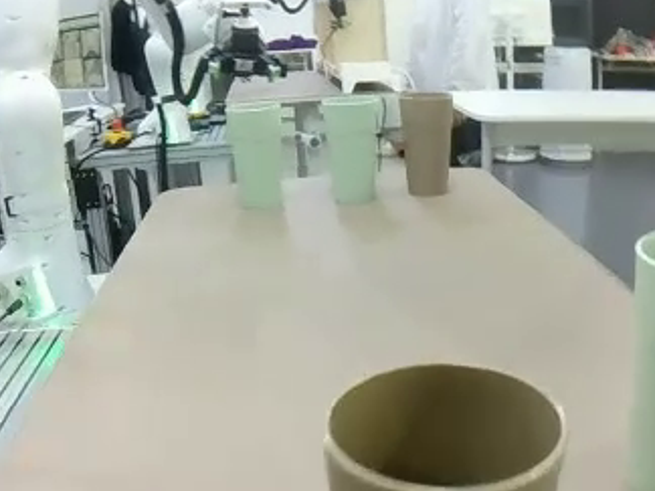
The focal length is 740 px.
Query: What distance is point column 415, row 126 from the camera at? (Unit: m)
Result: 1.072 m.
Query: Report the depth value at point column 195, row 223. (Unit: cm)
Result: Roughly 113.3 cm.
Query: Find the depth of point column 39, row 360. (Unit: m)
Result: Around 1.037 m.
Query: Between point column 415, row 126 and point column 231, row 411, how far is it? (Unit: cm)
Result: Around 62.4 cm.
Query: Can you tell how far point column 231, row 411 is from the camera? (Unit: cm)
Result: It's 56.7 cm away.
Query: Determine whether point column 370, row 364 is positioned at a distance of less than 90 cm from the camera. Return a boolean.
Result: True
